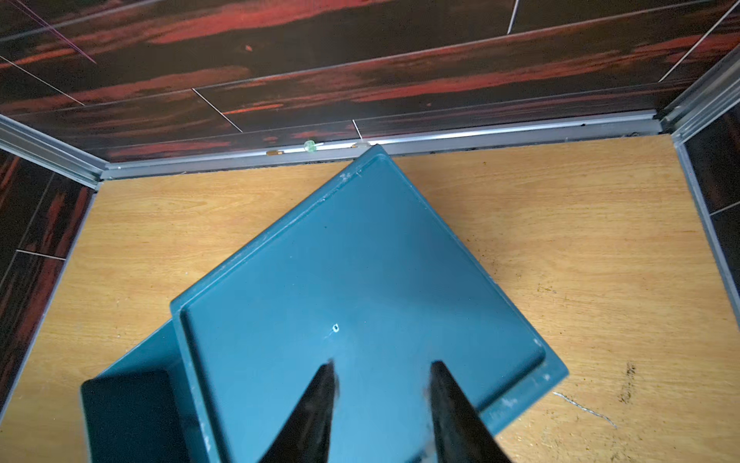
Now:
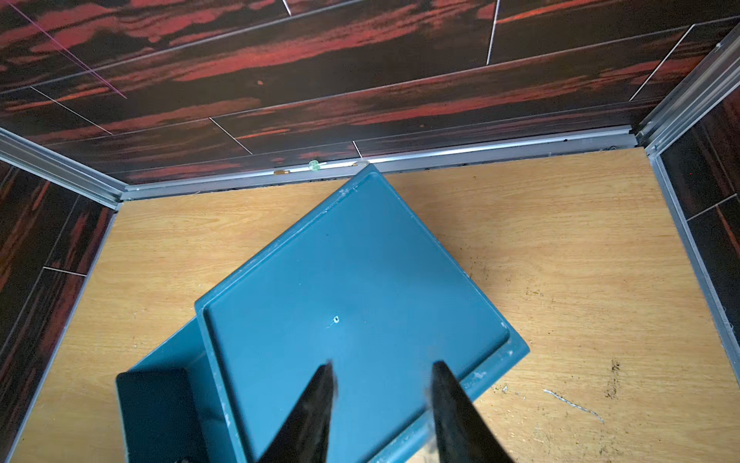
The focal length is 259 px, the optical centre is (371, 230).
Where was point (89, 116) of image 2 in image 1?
[56, 83]
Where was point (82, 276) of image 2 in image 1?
[61, 259]
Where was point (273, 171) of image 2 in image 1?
[265, 152]
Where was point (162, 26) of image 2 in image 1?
out of view
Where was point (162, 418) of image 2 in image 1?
[136, 430]
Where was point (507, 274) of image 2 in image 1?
[517, 269]
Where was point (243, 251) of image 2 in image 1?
[233, 237]
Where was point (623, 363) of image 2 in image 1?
[639, 366]
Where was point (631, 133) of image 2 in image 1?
[656, 119]
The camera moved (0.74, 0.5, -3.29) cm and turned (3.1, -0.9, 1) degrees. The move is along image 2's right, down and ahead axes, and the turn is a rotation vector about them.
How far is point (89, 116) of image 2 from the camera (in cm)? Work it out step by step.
Same point in image 1: (56, 83)
Lens distortion: small, but non-square pixels can throw off triangulation
Estimated depth ≈ 46.3 cm
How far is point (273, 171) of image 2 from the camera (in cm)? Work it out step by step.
Same point in image 1: (265, 152)
Lens distortion: small
With the camera's turn undone = (265, 152) rotated by (-3.1, 0.9, -1) degrees = (270, 169)
Parallax in x = 270 − 273 = -3 px, too small to triangulate
Estimated depth ≈ 58.4 cm
